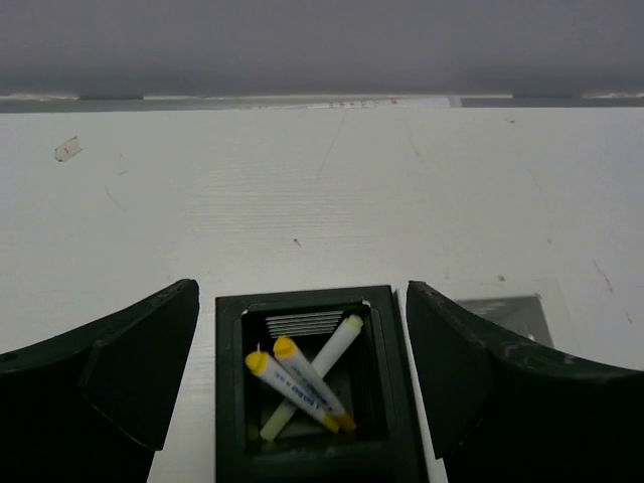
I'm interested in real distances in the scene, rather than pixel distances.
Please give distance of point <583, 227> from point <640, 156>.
13.8 centimeters
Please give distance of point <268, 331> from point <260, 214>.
17.5 centimeters
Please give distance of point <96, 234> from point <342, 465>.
31.7 centimeters
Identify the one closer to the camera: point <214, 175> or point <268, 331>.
Point <268, 331>
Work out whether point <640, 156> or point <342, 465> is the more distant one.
Point <640, 156>
